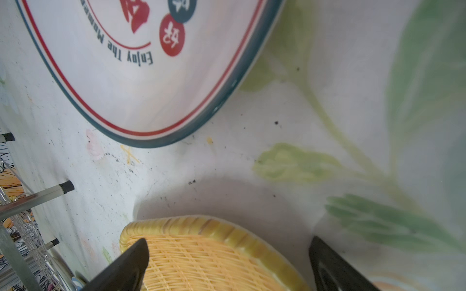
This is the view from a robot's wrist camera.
What lateral direction should the gripper take to approach the yellow woven-look square plate at (201, 252)?
=> Left
In terms of the image's left and right, which way does the yellow woven-look square plate at (201, 252) go to reach the dish rack at (38, 196)?
=> Left
If the yellow woven-look square plate at (201, 252) were pushed to the dish rack at (38, 196), would it move closer to the viewer or farther from the viewer?
=> Farther
In which vertical direction, as seen in the image, should the gripper move to get closer to the yellow woven-look square plate at (201, 252)?
=> Down
